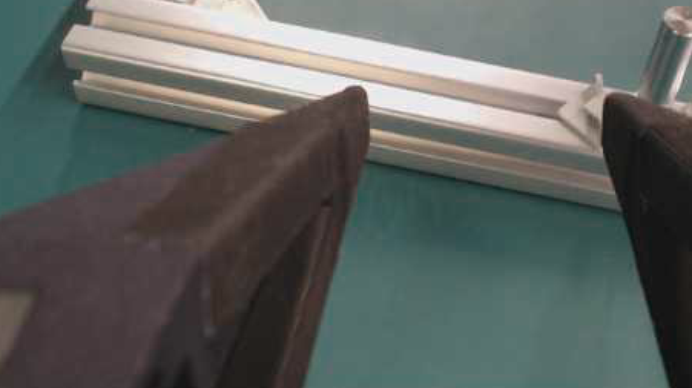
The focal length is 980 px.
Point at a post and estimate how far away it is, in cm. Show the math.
Position in the image: (680, 32)
Edges: (653, 48), (689, 61)
Apparent span = √((689 - 653)² + (61 - 48)²) = 38 px
Actual span ≈ 1.1 cm
Distance from the camera = focal length × actual span / apparent span = 980 × 1.1 / 38 = 28.4 cm
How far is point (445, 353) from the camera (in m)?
0.298
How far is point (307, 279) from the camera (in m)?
0.132
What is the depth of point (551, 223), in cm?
33.1
